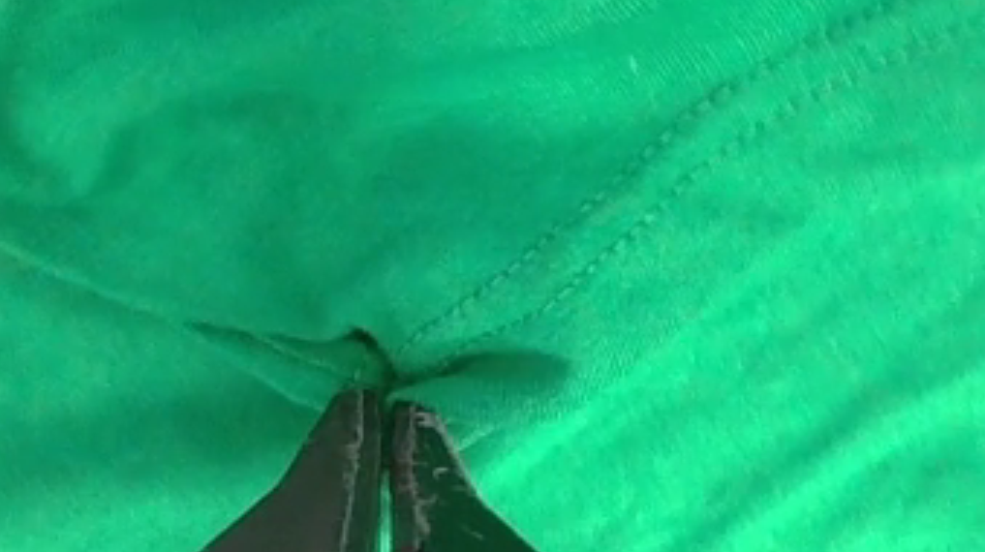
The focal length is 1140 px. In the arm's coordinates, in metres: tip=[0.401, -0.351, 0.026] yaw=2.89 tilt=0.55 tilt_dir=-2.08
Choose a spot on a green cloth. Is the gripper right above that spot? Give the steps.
Green cloth: at (739, 13)
Spot straight below the gripper: (390, 430)
Error right in the image ≈ 0.044 m
Error up in the image ≈ 0.054 m
Image right, in the arm's axes = (cos(yaw), sin(yaw)) = (cos(2.89), sin(2.89)) = (-0.969, 0.249)
Image up, in the arm's axes = (-sin(yaw), cos(yaw)) = (-0.249, -0.969)
Move = error right · image right + error up · image up = 0.044 · (-0.969, 0.249) + 0.054 · (-0.249, -0.969) = (-0.056, -0.041) m
New position = tip + move = (0.401, -0.351) + (-0.056, -0.041) = (0.345, -0.392) m
Length of the move = √((-0.056)² + (-0.041)²) = 0.069 m
Lined up (within 0.02 m)? 0.069 ≥ 0.02, so no
